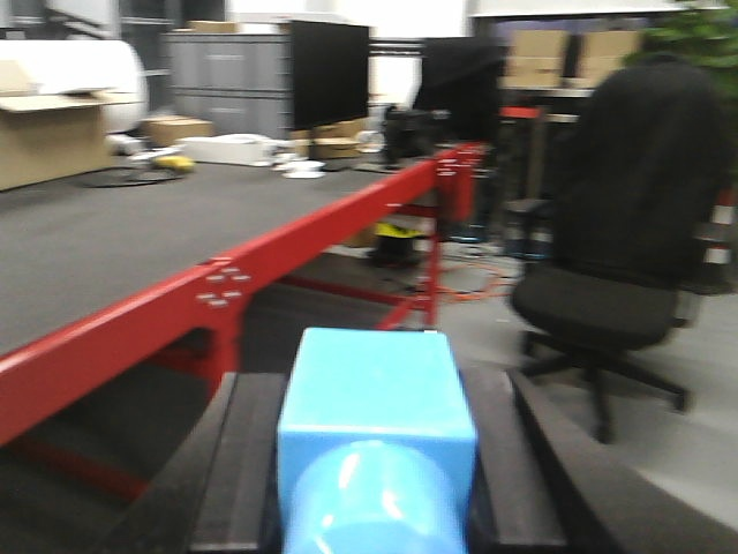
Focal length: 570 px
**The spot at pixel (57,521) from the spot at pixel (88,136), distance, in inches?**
42 in

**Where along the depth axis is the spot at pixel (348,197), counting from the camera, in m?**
1.52 m

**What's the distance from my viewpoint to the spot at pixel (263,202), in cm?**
145 cm

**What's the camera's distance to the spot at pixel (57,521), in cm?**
139 cm

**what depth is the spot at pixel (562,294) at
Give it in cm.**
184 cm

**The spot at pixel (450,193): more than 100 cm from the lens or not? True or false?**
true

